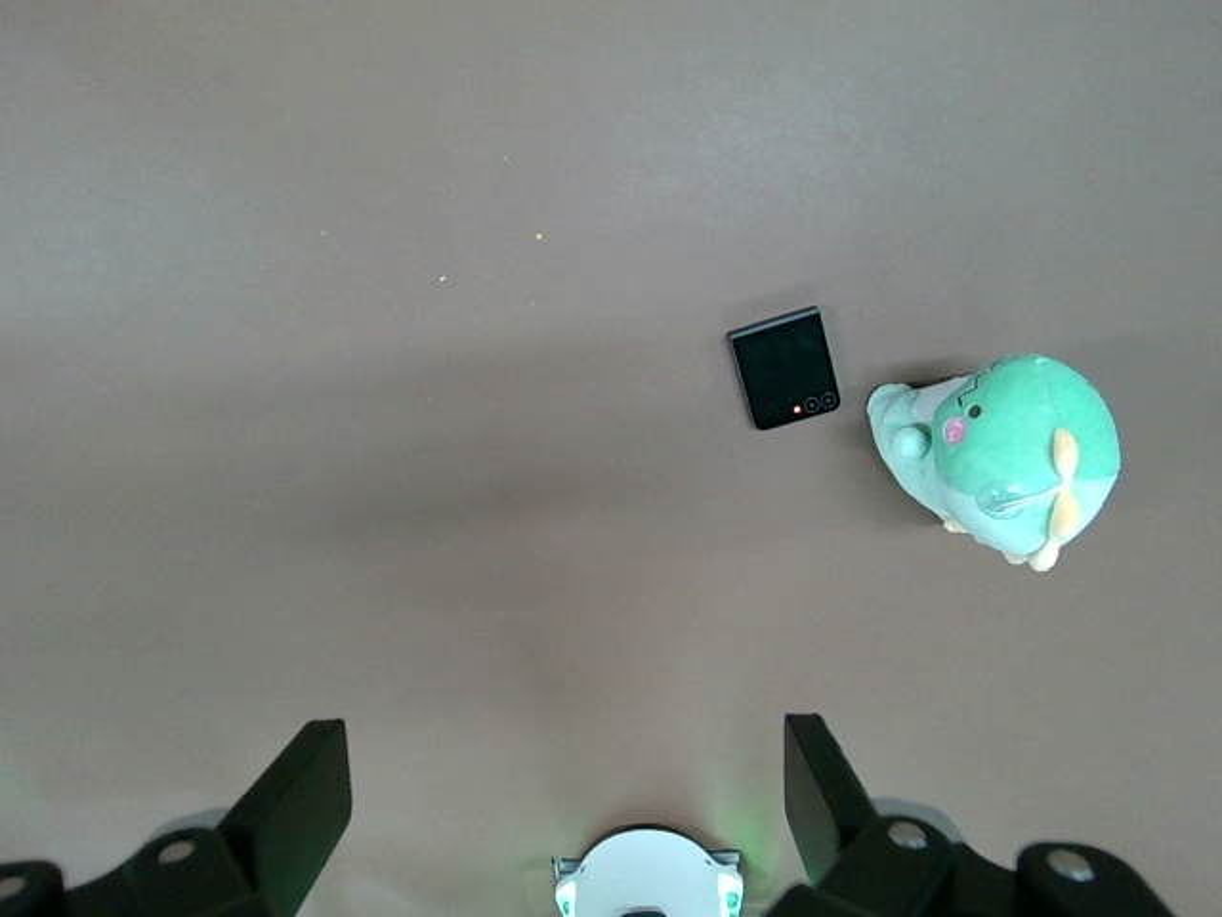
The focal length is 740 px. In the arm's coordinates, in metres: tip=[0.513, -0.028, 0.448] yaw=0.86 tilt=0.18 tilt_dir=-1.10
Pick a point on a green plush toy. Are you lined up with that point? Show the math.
Green plush toy: at (1007, 447)
Where the gripper would land: (633, 381)
Gap right in the image ≈ 0.221 m
Gap up in the image ≈ -0.012 m
Image right, in the arm's axes = (cos(yaw), sin(yaw)) = (cos(0.86), sin(0.86)) = (0.652, 0.758)
Image up, in the arm's axes = (-sin(yaw), cos(yaw)) = (-0.758, 0.652)
Move = gap right × image right + gap up × image up = 0.221 × (0.652, 0.758) + (-0.012) × (-0.758, 0.652) = (0.153, 0.160) m
New position = tip + move = (0.513, -0.028) + (0.153, 0.160) = (0.666, 0.132) m
Distance to move = √(0.153² + 0.160²) = 0.221 m
Lined up (within 0.02 m)? 0.221 ≥ 0.02, so no
